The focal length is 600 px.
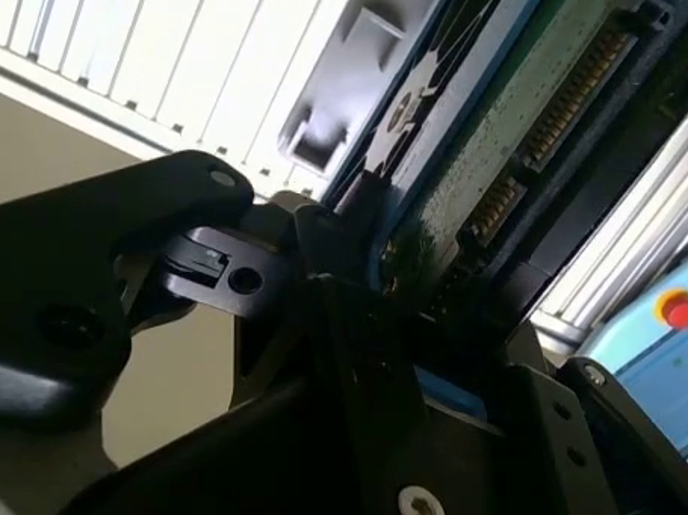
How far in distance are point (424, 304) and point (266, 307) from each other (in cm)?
3.0

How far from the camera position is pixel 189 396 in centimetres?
153.1

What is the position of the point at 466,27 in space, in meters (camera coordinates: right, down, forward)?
(0.032, -0.060, 0.153)

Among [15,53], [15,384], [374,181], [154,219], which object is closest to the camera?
[15,384]

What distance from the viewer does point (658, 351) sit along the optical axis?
1.819 ft

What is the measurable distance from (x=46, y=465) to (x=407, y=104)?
12.7cm

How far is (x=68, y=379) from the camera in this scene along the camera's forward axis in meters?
0.067

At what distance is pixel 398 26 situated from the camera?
1.512 ft

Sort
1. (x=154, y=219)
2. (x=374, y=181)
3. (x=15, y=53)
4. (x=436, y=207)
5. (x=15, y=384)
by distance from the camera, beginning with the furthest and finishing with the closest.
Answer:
(x=15, y=53) > (x=374, y=181) > (x=436, y=207) > (x=154, y=219) > (x=15, y=384)

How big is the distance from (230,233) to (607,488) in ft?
0.243

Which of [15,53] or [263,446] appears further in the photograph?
[15,53]

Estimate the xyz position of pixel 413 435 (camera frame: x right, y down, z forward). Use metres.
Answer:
(0.009, 0.023, 0.077)

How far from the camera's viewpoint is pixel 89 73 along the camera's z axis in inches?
19.93

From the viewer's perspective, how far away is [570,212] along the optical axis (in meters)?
0.102

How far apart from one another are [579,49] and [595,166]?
0.020m

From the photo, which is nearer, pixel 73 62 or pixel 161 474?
pixel 161 474

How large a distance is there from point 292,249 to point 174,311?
0.024 m

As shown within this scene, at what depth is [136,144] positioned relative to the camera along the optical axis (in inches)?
20.91

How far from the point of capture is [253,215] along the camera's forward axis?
12.1cm

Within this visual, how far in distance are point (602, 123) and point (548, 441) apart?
2.09 inches

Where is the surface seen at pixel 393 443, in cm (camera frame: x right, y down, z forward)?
(0.6, 2.3, 7.4)

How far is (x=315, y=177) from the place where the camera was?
536 millimetres
